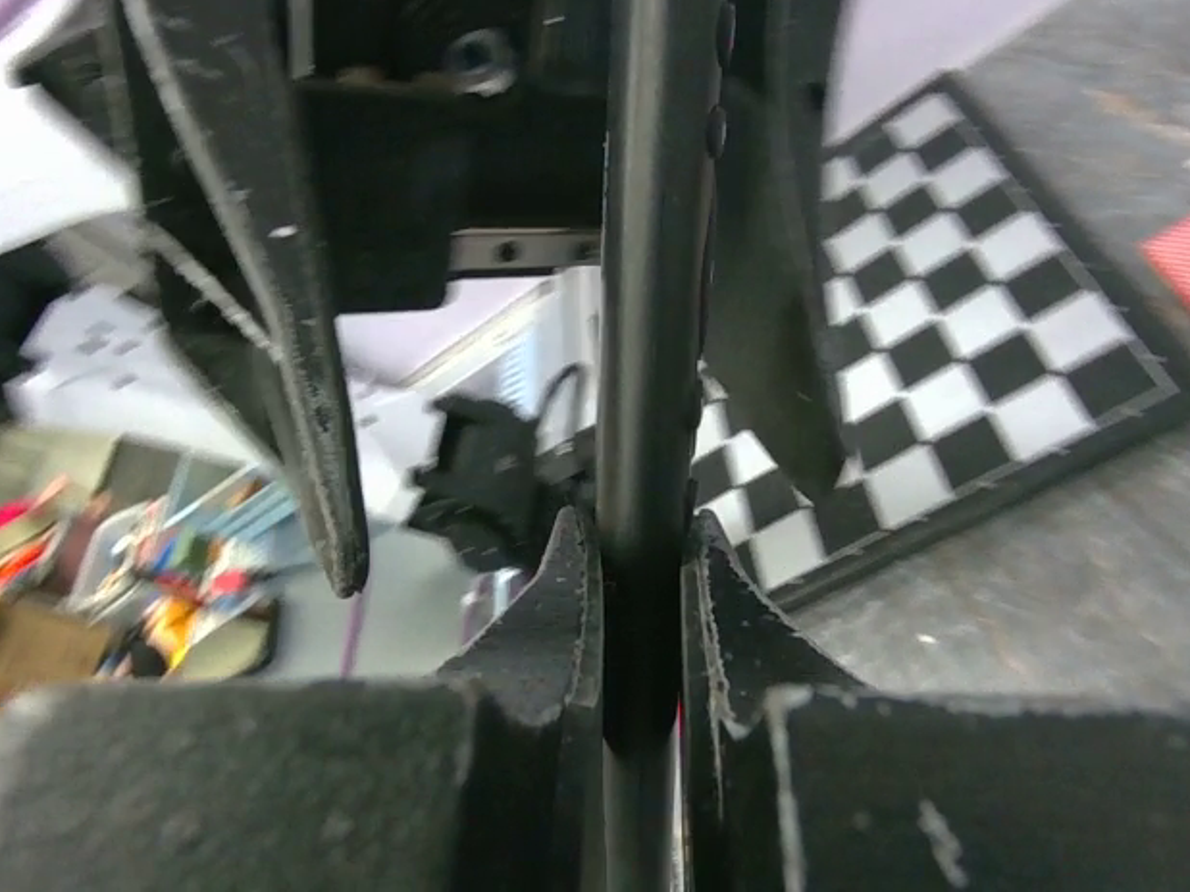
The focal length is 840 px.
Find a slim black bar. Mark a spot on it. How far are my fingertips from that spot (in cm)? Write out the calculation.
Where the fingertips would meet: at (649, 526), depth ≈ 15.0 cm
Slim black bar: at (671, 14), depth ≈ 9.1 cm
Ahead = object depth - fingertip depth = 9.1 - 15.0 = -5.9 cm
Right of the fingertips ≈ 0.3 cm
Down from the fingertips ≈ -6.2 cm
Straight-line distance = √(ahead² + right² + down²) = √((-5.9)² + 0.3² + (-6.2)²) = 8.6 cm
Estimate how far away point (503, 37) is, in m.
0.165
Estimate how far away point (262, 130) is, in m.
0.121
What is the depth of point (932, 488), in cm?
41.4
